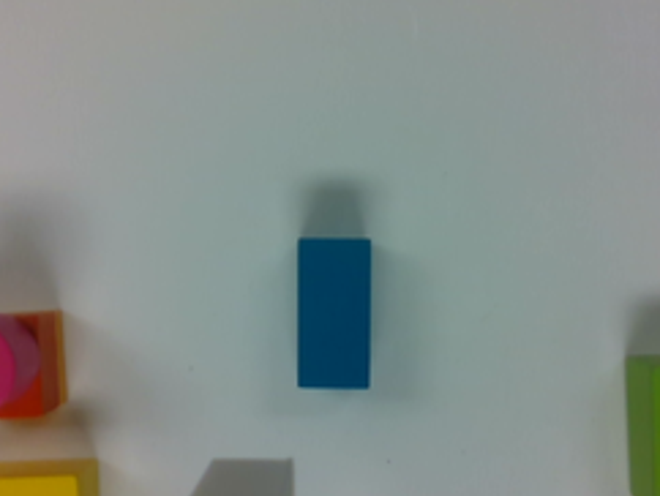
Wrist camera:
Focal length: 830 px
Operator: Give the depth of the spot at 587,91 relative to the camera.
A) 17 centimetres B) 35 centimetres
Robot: B)
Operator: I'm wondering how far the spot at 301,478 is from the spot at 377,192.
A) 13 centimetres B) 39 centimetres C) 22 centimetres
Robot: A)
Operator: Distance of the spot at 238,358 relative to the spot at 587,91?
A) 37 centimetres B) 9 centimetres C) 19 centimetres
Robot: C)
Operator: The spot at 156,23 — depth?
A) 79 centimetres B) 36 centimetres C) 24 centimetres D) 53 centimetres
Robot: B)
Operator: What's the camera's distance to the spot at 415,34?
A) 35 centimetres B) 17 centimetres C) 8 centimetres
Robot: A)
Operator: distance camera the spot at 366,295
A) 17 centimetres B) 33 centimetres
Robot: B)
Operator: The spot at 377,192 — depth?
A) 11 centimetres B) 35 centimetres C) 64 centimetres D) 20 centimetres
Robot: B)
